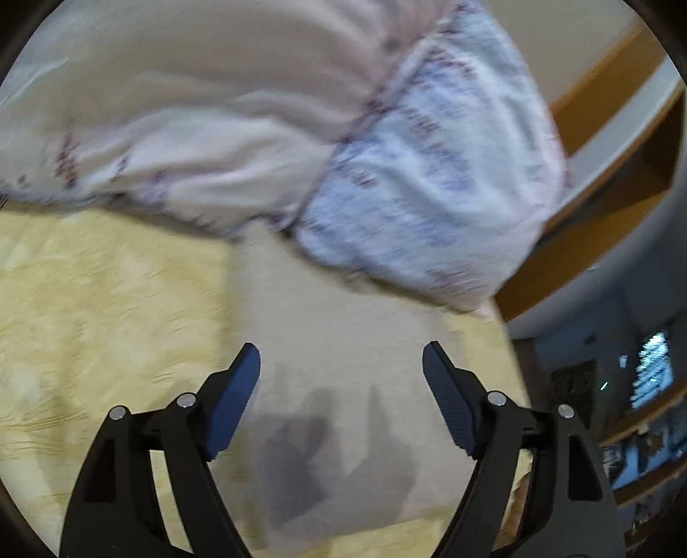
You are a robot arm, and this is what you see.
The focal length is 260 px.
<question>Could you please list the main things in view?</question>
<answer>Pillows, beige cloth, yellow patterned bedding, wooden shelving, gripper fingers</answer>
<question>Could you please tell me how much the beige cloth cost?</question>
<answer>Can't tell from the photo</answer>
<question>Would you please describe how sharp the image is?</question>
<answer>The image is rather soft and blurry, especially away from the gripper.</answer>
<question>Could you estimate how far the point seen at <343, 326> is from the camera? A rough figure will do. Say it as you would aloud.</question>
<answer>Twenty-five centimetres</answer>
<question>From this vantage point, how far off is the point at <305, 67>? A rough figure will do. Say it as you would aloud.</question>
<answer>Fourteen centimetres</answer>
